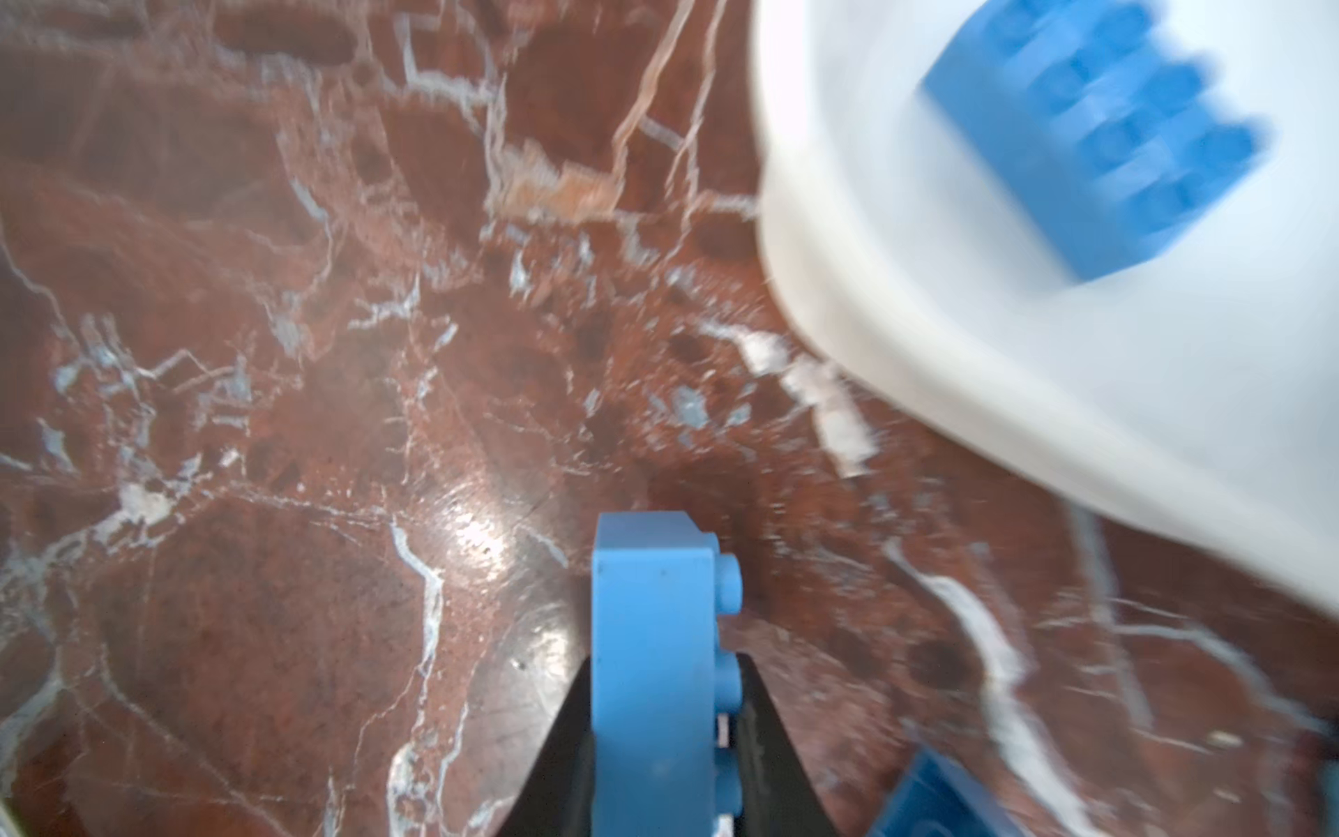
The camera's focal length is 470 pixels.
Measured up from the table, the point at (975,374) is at 0.07 m.
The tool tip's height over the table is 0.03 m.
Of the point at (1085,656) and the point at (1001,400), the point at (1085,656) is lower.
